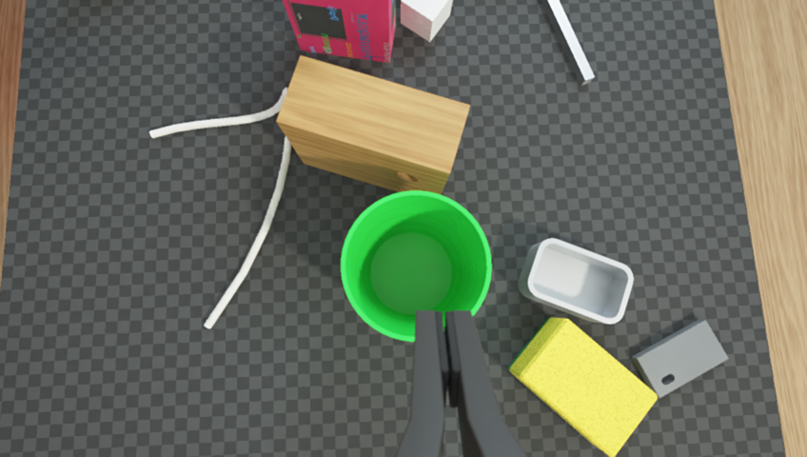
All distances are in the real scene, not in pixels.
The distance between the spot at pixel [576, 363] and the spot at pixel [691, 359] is 11.0 centimetres.
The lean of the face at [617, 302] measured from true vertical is 1 deg.
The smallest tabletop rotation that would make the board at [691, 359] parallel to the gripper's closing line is 27 deg.
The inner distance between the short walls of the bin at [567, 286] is 6.9 centimetres.
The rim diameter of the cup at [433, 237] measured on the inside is 8.9 centimetres.
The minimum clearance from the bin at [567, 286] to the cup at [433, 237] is 4.7 centimetres.
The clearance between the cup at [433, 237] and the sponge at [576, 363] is 6.5 centimetres.
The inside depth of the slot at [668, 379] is 0.7 centimetres.
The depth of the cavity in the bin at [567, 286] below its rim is 2.6 centimetres.
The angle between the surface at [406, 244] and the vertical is 90 deg.
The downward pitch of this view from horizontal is 81 deg.
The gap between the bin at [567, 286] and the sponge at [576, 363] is 0.8 centimetres.
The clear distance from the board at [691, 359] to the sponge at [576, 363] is 1.3 centimetres.
